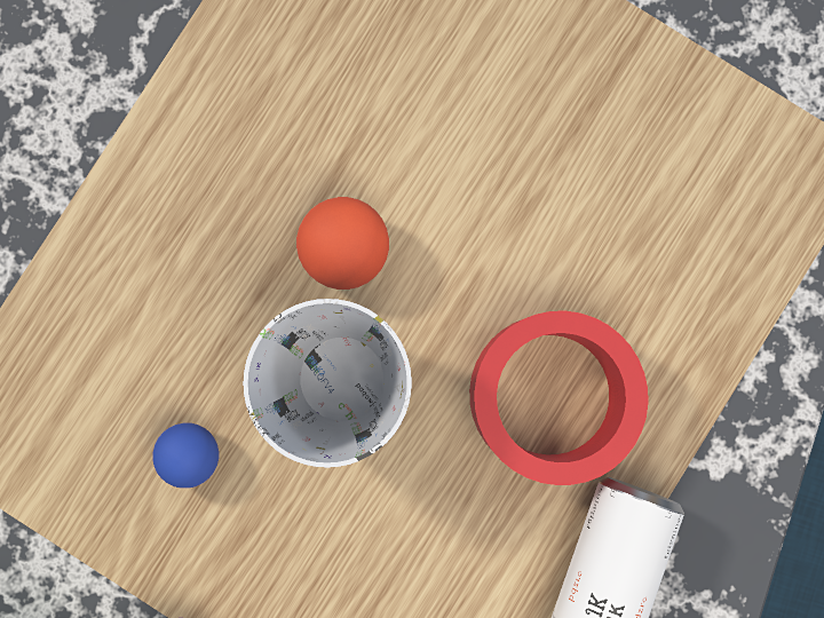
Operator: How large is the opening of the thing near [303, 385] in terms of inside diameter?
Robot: 8.3 centimetres
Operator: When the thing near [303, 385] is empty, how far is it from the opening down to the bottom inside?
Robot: 10.7 centimetres
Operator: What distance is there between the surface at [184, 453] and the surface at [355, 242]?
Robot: 16.2 centimetres
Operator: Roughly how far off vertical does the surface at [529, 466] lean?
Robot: 90 degrees
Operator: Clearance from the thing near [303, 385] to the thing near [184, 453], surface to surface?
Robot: 5.1 centimetres
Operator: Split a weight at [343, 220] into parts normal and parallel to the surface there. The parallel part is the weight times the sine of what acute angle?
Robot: 23 degrees
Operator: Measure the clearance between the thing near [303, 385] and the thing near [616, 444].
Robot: 4.2 centimetres
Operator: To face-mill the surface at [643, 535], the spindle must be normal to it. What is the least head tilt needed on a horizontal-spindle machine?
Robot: 87 degrees
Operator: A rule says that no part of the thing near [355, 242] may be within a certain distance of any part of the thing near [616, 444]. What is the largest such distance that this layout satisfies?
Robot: 8.1 centimetres
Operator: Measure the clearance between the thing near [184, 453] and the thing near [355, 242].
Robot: 11.4 centimetres
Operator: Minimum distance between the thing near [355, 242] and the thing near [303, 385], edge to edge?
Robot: 1.9 centimetres
